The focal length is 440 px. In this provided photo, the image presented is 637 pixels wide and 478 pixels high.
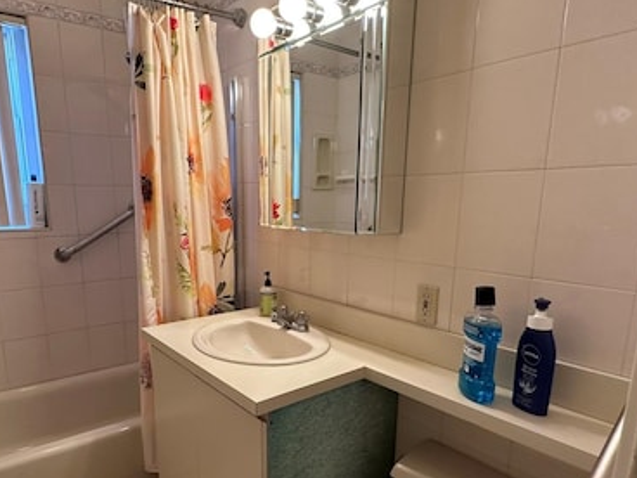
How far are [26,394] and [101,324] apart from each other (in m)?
0.47

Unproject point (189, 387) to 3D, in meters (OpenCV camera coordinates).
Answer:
(-0.39, 0.44, 1.24)

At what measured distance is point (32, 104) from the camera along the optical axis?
1.95m

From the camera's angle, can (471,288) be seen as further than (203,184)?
No

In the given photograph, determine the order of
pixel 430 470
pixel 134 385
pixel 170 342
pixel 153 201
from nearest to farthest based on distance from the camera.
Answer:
pixel 430 470 → pixel 170 342 → pixel 153 201 → pixel 134 385

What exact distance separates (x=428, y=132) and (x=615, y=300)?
59 cm

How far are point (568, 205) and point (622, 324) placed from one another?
0.86 feet

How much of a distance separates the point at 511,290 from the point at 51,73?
6.72 ft

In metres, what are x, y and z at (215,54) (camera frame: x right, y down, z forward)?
(-0.40, -0.68, 1.73)

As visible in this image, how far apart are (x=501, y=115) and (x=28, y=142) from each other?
194 centimetres

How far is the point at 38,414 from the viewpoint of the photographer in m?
1.93

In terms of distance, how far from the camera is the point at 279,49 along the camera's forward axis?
5.24 ft

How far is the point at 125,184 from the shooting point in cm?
220

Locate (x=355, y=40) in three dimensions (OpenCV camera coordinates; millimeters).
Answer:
(93, -548, 1356)

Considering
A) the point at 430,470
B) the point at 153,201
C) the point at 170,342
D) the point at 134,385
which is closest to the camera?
the point at 430,470

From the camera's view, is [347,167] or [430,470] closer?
[430,470]

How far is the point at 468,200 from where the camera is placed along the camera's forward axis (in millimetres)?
1166

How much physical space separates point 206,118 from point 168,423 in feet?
3.69

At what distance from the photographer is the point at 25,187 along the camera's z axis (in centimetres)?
195

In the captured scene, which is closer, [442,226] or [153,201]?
[442,226]

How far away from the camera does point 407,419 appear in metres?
1.30

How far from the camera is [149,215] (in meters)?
1.58

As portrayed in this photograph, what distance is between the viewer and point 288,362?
117 cm
